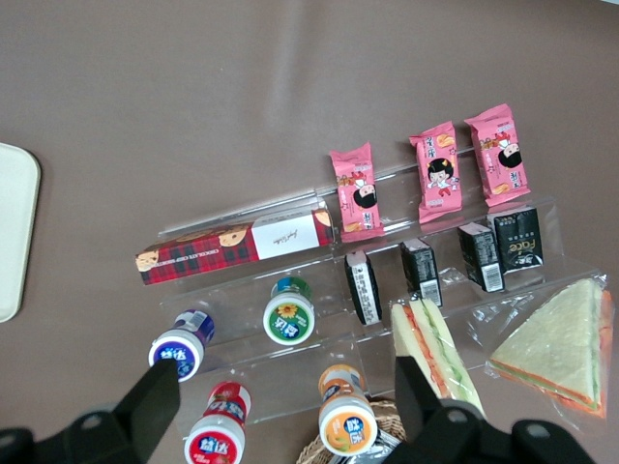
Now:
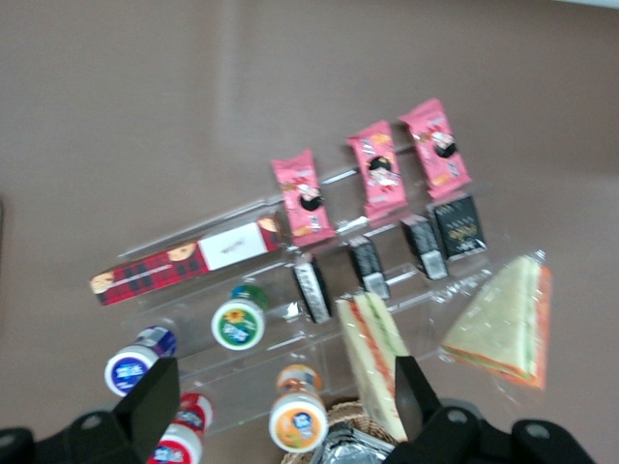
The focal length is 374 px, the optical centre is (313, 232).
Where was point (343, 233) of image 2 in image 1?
[389, 232]
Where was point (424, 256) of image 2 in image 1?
[484, 268]
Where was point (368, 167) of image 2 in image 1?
[430, 169]
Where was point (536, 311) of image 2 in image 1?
[599, 337]
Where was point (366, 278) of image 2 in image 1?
[422, 284]
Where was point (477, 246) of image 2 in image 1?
[535, 261]
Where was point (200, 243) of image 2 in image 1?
[252, 230]
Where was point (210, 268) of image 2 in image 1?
[260, 257]
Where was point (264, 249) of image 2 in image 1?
[317, 244]
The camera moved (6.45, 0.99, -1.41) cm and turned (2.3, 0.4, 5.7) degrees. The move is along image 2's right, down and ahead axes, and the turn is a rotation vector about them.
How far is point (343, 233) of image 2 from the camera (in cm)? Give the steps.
Same point in image 1: (389, 232)
Lens distortion: small
With the camera's turn undone = (389, 232) rotated by (-2.3, -0.4, -5.7) degrees = (387, 240)
Shift in x = 387 - 343 = 44 px
Pixels from centre = 387 - 313 = 74 px
Depth = (focal length * move right - pixels from centre * move ahead) / shift = (374 * 6.45 - 74 * (-1.41)) / 44 = (2412.3 - (-104.34)) / 44 = 2516.64 / 44 = 57.2 cm
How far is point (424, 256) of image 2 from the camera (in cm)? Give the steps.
Same point in image 1: (484, 268)
Lens distortion: small
With the camera's turn undone = (484, 268) rotated by (-2.3, -0.4, -5.7) degrees = (485, 266)
Shift in x = 485 - 424 = 61 px
Pixels from centre = 485 - 313 = 172 px
Depth = (focal length * move right - pixels from centre * move ahead) / shift = (374 * 6.45 - 172 * (-1.41)) / 61 = (2412.3 - (-242.52)) / 61 = 2654.82 / 61 = 43.5 cm
